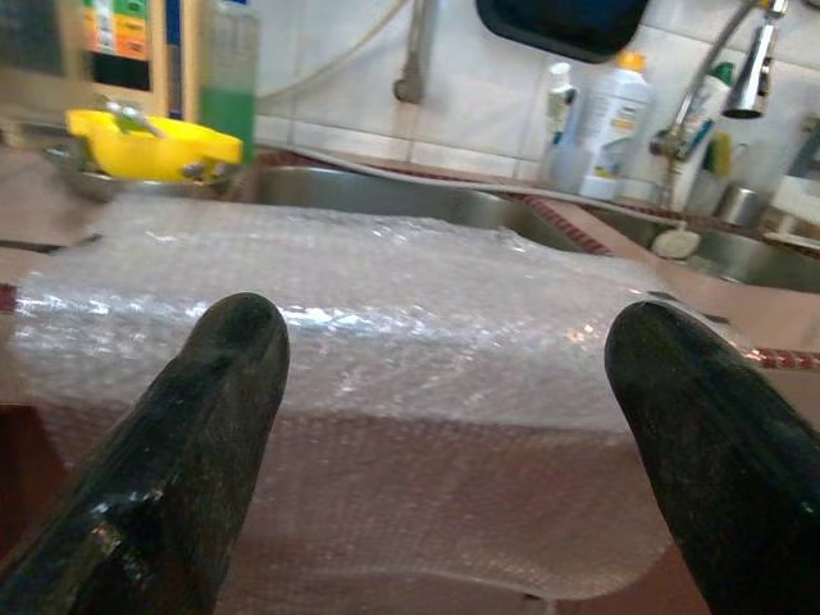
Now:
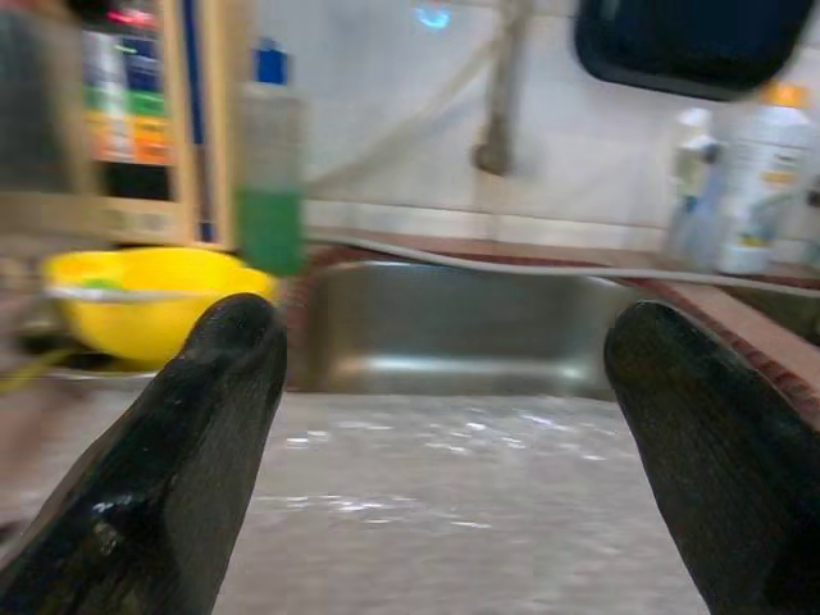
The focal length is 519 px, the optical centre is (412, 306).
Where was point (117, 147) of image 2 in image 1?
[103, 41]
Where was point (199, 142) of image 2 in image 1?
[171, 42]
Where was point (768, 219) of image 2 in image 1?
[616, 157]
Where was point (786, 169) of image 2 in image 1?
[629, 118]
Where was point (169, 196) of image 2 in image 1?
[144, 86]
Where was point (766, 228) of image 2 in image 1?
[616, 165]
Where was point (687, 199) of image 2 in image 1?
[555, 134]
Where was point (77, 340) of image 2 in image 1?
[92, 168]
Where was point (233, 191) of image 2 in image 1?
[198, 88]
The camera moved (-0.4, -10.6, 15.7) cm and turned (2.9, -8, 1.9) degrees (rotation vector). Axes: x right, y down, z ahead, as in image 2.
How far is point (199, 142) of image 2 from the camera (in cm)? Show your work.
Same point in image 1: (171, 42)
Lens distortion: small
Corrected for the turn = (171, 42) rotated by (-2.9, 8, -1.9) degrees = (251, 93)
Shift in x = 251 - 199 = 52 px
Pixels from centre = 251 - 412 = -161 px
Depth = (focal length * move right - pixels from centre * move ahead) / shift = (519 * (-0.4) - (-161) * 15.7) / 52 = (-207.6 - (-2527.7)) / 52 = 2320.1 / 52 = 44.6 cm
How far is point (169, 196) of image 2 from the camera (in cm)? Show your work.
Same point in image 1: (144, 86)
Lens distortion: small
Corrected for the turn = (144, 86) rotated by (-2.9, 8, -1.9) degrees = (228, 135)
Shift in y = 135 - 196 = -61 px
Pixels from centre = 135 - 306 = -171 px
Depth = (focal length * move down - pixels from centre * move ahead) / shift = (519 * (-10.6) - (-171) * 15.7) / (-61) = (-5501.4 - (-2684.7)) / (-61) = -2816.7 / (-61) = 46.2 cm
